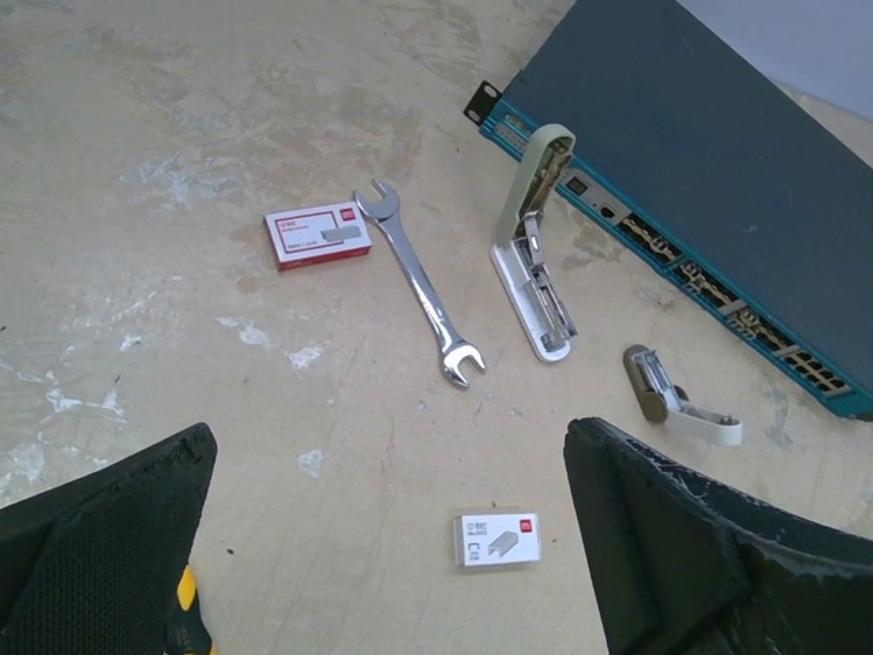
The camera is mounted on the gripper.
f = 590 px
If we only count the gripper's forward direction, how far is the small white staple box at 318,235 from the fingertips?
=> 0.245 m.
How far is the small white staple box at 318,235 displaced sideways from the gripper fingers?
=> Left by 0.070 m.
What's the spacing between the jaw tips and the wrench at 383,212?
=> 0.321 m.
